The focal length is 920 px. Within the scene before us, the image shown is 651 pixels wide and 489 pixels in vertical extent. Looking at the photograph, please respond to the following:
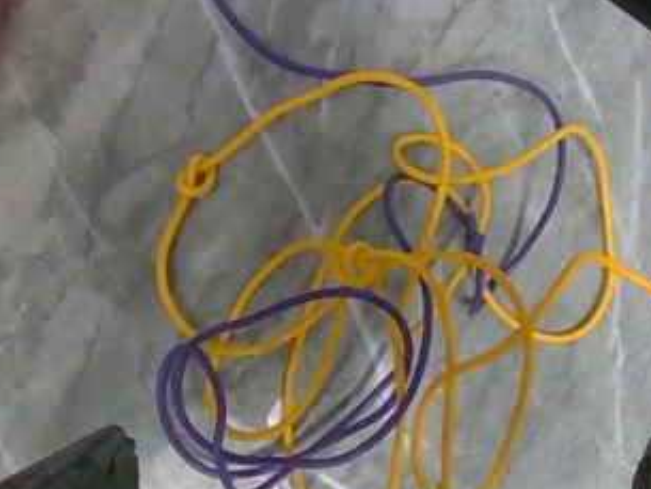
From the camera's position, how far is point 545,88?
0.727 ft

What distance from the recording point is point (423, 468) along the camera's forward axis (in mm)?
218

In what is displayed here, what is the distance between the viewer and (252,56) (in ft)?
0.659

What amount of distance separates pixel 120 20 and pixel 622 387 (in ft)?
0.488

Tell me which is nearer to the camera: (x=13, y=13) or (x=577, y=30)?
(x=13, y=13)

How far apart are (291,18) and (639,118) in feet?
0.300

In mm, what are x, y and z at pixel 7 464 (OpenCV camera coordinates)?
(-64, 45, 191)

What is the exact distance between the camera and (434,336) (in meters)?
0.217

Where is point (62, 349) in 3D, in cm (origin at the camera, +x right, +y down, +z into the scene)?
(-5.3, 2.2, 19.3)

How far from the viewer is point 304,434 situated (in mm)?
209

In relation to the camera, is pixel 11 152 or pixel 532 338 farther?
pixel 532 338

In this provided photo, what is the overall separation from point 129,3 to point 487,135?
0.083 m

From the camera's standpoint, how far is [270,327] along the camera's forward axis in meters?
0.205

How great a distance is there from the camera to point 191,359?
0.200 m

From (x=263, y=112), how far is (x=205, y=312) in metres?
0.044

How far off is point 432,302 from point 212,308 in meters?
0.051

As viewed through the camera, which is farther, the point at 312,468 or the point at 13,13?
the point at 312,468

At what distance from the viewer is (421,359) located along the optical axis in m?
0.214

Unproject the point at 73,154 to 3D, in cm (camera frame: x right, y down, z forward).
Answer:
(-4.9, -1.7, 19.2)

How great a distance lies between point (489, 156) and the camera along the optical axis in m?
0.218

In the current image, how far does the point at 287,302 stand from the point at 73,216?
1.84 inches
